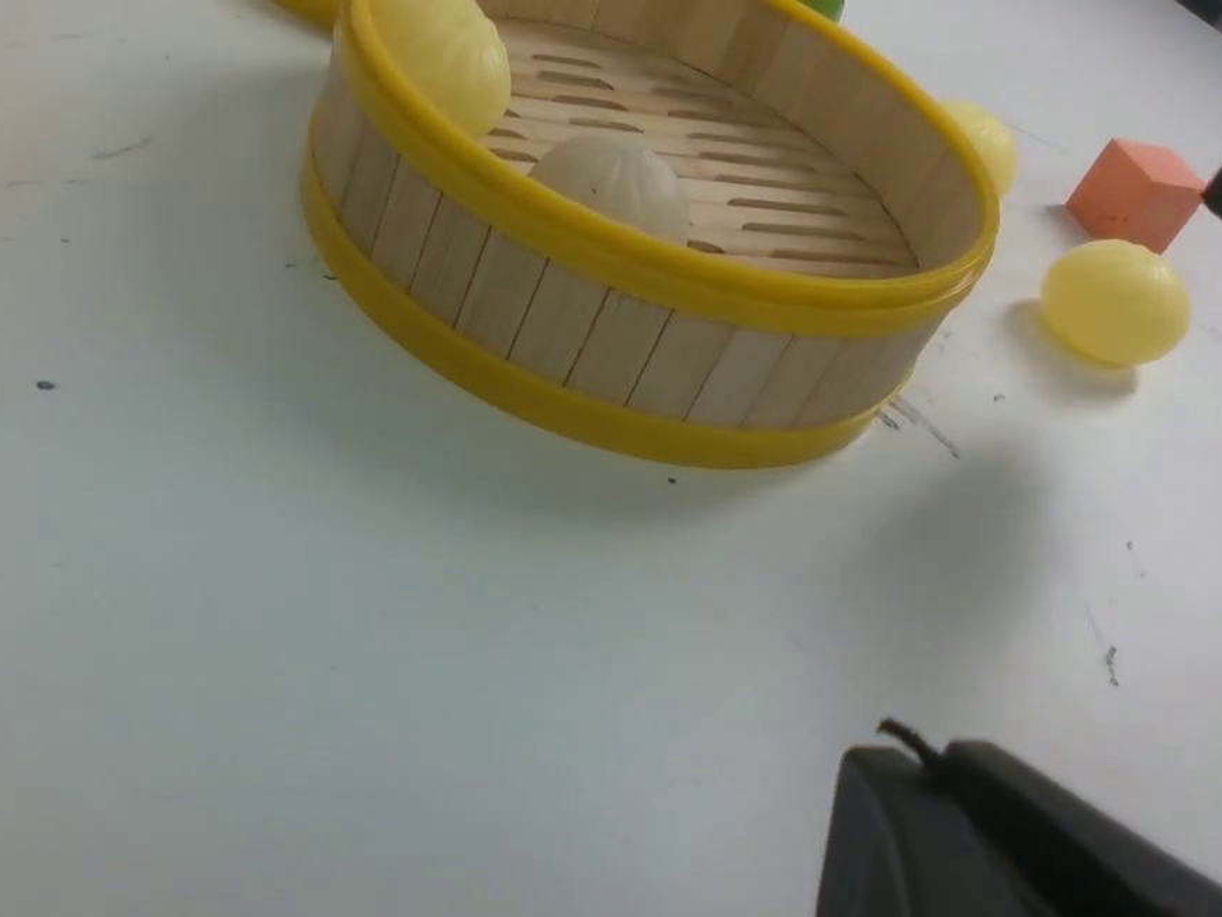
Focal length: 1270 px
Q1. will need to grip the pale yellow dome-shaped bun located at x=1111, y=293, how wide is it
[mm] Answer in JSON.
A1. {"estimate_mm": 52}

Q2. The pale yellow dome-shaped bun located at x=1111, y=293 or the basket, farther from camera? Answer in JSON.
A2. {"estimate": "pale yellow dome-shaped bun"}

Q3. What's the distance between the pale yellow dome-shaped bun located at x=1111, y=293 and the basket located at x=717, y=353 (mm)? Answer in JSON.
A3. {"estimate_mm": 220}

